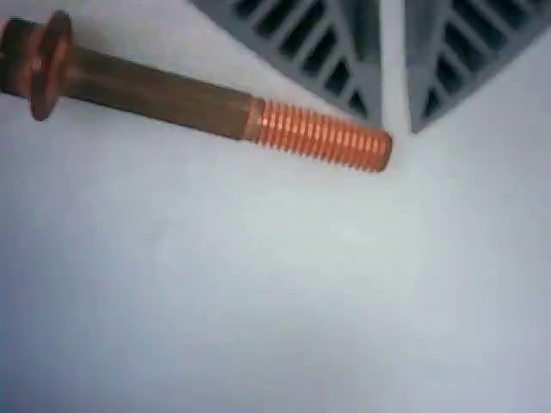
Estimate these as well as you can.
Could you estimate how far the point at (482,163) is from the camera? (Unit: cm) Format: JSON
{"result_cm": 18.9}
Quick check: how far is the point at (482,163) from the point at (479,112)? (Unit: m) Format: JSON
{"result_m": 0.024}
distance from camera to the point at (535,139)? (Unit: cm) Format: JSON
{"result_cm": 18.7}
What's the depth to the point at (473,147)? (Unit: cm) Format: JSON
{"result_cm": 18.9}
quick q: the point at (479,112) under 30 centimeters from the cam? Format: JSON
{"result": true}
